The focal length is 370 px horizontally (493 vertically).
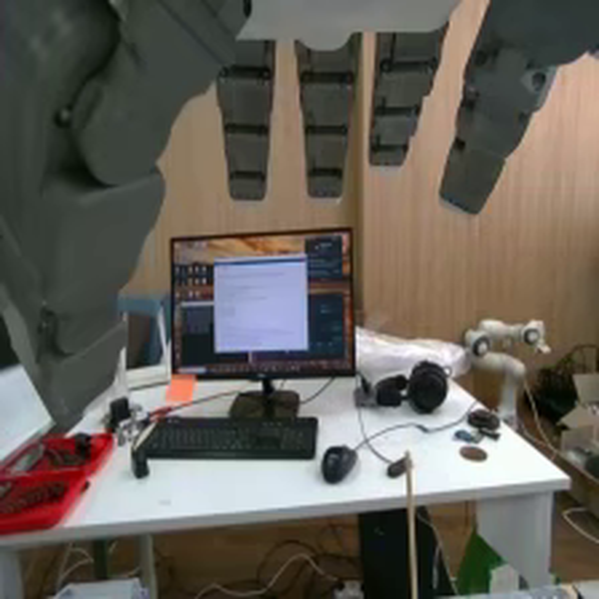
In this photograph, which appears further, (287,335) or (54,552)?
(54,552)

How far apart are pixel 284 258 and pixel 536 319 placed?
2509mm

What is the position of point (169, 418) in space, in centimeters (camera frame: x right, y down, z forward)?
(-37.2, 25.3, 101.8)

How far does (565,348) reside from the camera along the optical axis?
110.71 inches

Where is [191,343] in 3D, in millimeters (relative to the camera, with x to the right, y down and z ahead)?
(-325, 99, 1062)

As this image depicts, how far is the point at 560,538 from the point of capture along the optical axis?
1788 millimetres

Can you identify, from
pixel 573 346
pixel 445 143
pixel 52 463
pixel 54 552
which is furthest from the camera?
pixel 573 346

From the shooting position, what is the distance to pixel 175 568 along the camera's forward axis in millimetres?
1638

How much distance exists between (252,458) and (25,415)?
67.6cm

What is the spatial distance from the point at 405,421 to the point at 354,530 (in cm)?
100.9

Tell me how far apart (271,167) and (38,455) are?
2.08m

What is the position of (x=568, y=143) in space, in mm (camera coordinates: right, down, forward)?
(1958, -865, 2686)

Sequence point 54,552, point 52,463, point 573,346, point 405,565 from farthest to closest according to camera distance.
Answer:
point 573,346
point 54,552
point 405,565
point 52,463

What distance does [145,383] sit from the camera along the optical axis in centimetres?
130.7

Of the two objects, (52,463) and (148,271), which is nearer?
(52,463)

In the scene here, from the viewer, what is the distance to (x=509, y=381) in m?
2.45

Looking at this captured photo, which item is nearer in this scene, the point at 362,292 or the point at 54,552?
the point at 54,552

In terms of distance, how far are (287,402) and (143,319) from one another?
1.59 meters

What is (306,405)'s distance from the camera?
3.614 feet

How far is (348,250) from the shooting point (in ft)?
3.40

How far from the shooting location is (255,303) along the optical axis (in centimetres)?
105.2

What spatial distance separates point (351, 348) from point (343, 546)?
1010mm

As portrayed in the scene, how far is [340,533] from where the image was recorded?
1.77 metres
